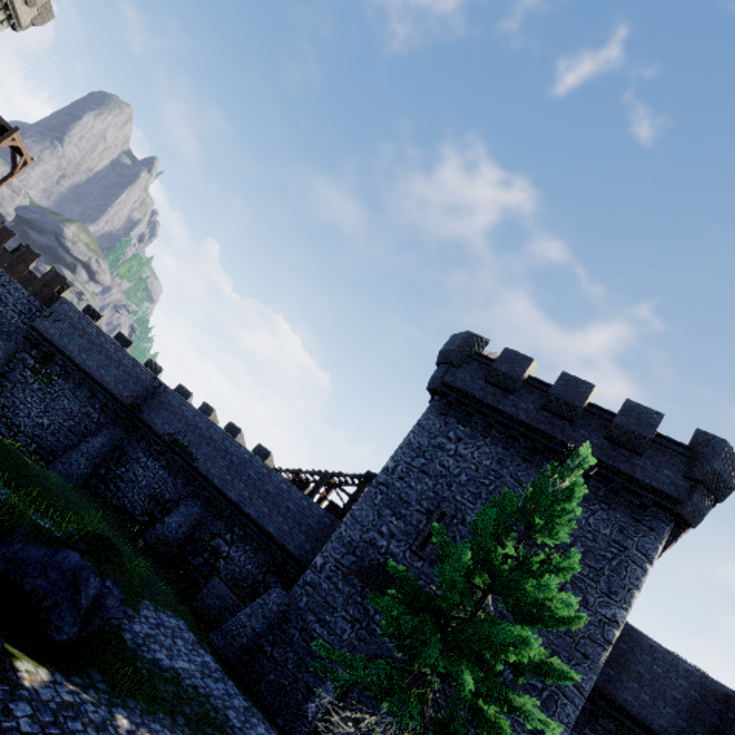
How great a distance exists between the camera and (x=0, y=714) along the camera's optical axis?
7.22 meters

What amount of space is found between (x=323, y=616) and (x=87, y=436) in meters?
19.8

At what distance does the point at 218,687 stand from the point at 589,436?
15.9 metres

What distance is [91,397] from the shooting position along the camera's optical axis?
2974 centimetres

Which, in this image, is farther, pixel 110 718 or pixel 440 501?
pixel 440 501

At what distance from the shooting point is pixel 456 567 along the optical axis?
10383 mm

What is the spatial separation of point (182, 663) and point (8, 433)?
69.9 ft

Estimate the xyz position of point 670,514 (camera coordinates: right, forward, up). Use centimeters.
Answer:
(1060, 1869, -518)

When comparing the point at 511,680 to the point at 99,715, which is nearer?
the point at 99,715

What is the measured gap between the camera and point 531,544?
746 inches

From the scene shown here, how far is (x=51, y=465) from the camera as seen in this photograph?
90.5ft

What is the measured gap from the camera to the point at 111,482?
2838cm

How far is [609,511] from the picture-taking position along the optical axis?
19.2 metres

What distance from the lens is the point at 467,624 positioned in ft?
33.1

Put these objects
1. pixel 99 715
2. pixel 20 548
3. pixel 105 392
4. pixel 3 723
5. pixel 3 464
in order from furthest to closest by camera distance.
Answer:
pixel 105 392 → pixel 3 464 → pixel 20 548 → pixel 99 715 → pixel 3 723

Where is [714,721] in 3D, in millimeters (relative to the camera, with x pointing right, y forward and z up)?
(11042, 17352, -11390)

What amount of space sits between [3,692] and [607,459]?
19234mm

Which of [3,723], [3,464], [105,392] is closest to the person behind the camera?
[3,723]

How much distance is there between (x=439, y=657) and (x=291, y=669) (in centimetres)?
1135

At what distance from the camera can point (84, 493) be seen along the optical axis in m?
24.3

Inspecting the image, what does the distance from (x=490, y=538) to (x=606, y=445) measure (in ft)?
35.2

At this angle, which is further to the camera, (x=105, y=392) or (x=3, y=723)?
(x=105, y=392)

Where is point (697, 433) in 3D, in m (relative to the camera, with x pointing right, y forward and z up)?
(12.19, 19.80, -2.42)
